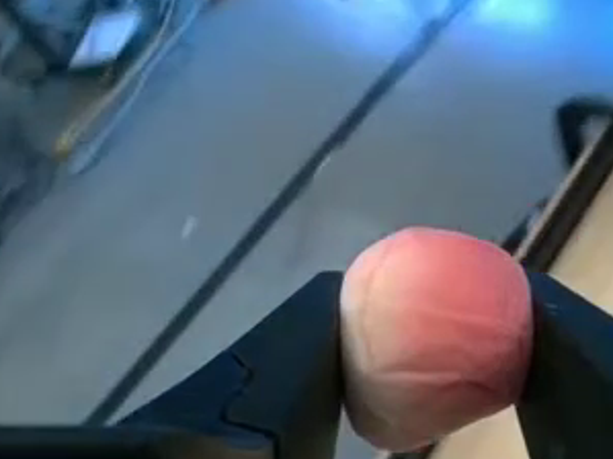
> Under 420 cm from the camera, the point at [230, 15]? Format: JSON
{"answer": true}
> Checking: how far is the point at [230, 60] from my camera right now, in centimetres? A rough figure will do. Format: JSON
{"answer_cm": 282}
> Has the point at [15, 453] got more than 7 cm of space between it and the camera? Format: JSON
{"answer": false}
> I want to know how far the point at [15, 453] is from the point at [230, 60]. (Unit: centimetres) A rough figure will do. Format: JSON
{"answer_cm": 290}
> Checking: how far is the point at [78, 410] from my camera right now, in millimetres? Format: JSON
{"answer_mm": 1912}
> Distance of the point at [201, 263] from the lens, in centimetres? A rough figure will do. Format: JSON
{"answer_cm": 209}
